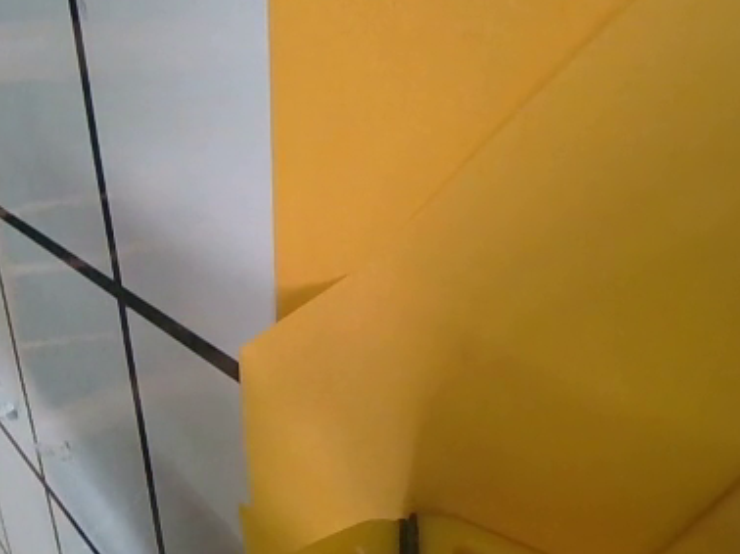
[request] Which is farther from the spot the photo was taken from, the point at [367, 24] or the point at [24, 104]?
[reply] the point at [24, 104]
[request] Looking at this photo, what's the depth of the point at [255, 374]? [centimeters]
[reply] 11.6 centimetres
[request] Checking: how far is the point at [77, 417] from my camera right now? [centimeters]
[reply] 20.9 centimetres
